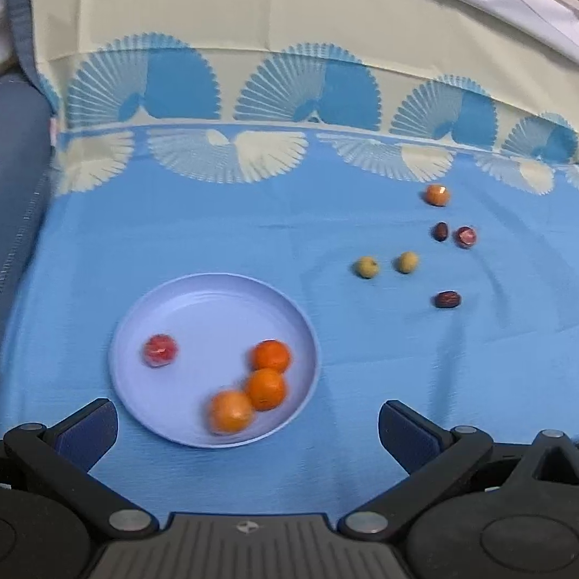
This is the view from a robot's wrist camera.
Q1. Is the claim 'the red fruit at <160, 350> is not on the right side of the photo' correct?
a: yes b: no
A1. a

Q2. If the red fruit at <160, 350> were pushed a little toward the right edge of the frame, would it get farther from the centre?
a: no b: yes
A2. a

